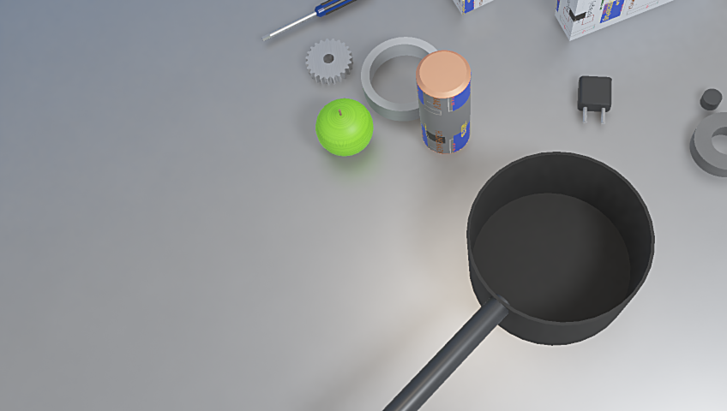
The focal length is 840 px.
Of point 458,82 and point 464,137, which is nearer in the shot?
point 458,82

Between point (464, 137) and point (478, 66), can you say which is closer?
point (464, 137)

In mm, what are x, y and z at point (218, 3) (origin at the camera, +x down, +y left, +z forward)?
(-247, 178, 1031)

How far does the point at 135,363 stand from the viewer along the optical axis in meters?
0.874

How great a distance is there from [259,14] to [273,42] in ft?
0.146

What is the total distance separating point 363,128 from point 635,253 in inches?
11.96

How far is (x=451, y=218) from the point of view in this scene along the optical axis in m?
0.894

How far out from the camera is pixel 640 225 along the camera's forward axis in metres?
0.796

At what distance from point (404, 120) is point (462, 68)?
0.485 feet

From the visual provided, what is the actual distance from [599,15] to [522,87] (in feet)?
0.375

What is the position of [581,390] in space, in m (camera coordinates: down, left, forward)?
(0.179, -0.211, 0.815)

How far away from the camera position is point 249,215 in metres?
0.922

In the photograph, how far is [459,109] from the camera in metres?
0.832

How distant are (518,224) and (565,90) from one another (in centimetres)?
17.0

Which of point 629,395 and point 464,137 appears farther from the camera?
point 464,137

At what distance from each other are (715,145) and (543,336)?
291 mm

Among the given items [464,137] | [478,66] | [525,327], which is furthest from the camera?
[478,66]

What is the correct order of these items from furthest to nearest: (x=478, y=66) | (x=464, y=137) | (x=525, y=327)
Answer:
(x=478, y=66)
(x=464, y=137)
(x=525, y=327)

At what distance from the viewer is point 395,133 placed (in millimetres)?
939

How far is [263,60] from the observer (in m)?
0.993

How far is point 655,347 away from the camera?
2.696ft

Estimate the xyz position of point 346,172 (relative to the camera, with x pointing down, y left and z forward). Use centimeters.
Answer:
(-3.6, 1.8, 92.8)

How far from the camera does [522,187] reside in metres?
0.866
